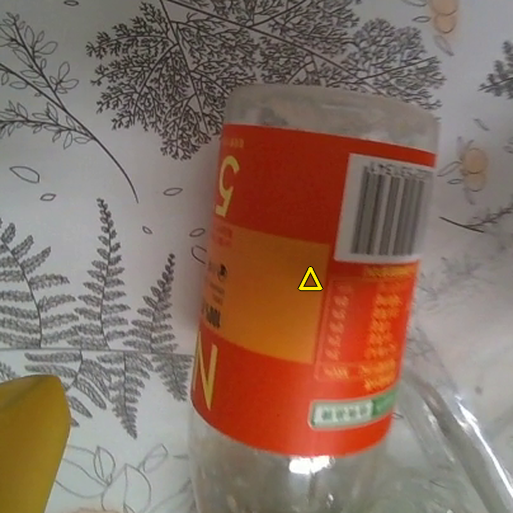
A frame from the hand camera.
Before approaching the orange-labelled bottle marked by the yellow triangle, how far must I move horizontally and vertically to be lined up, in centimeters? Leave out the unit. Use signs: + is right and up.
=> 0.3, 1.1
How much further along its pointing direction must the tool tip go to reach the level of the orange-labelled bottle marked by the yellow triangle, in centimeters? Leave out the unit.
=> 2.4
